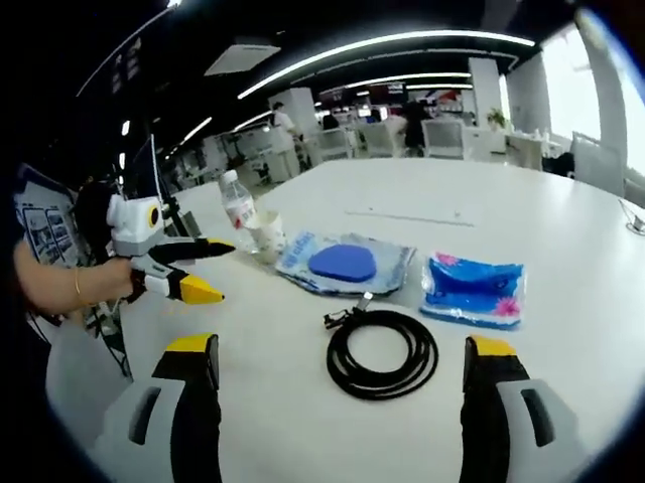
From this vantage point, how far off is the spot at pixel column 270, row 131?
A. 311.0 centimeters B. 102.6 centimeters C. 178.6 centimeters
A
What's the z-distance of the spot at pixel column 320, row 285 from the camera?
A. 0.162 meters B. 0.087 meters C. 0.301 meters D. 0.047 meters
C
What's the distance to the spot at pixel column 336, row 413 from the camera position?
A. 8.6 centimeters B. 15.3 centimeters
B
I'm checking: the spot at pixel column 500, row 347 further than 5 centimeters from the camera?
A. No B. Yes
B
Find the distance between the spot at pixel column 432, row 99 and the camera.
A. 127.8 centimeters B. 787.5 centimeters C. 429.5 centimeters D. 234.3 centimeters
C
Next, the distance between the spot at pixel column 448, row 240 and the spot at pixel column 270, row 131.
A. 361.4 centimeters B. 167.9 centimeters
A
